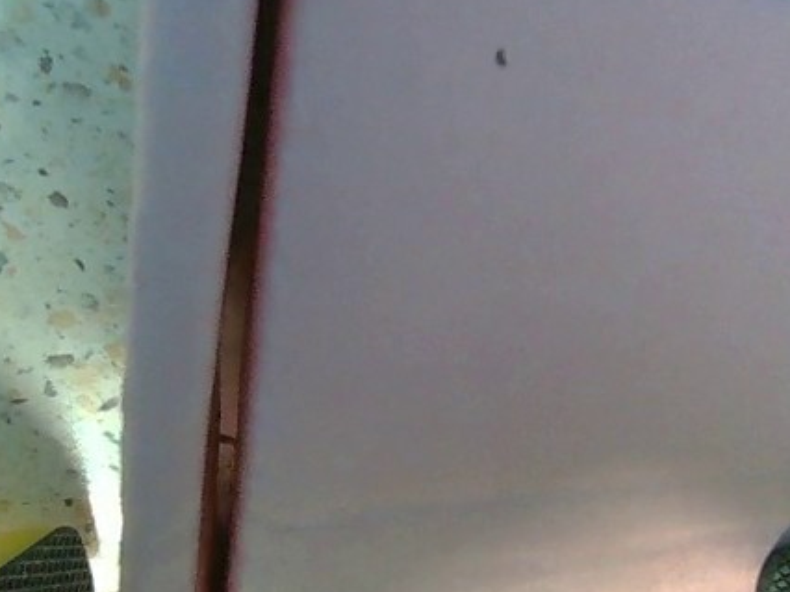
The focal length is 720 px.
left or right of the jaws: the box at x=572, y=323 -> right
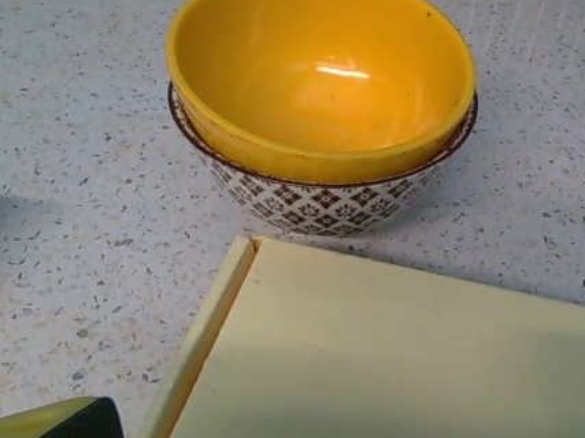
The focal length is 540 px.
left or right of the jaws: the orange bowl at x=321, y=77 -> left
